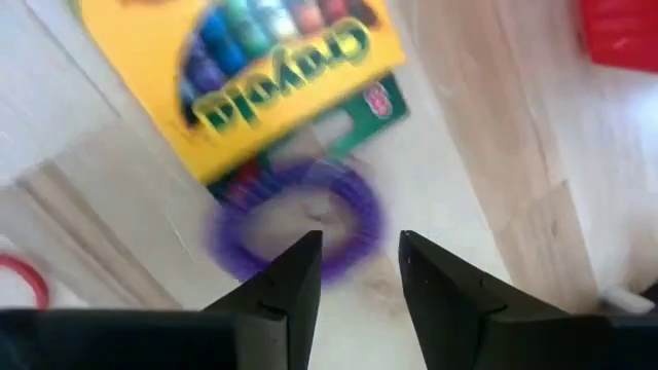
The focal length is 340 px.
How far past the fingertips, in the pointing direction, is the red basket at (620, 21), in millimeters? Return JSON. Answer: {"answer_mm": 31}
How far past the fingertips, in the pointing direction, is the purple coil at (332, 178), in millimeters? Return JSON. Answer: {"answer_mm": 10}
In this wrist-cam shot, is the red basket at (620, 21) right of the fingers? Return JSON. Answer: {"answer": true}
